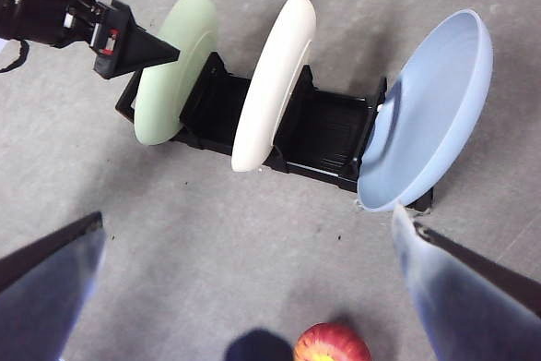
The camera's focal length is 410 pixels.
Quick one: lateral offset from the jaws to the apple?
Right: 7.0 cm.
How far in the gripper's pointing direction does the apple lie beyond the fingertips?
15.5 cm.
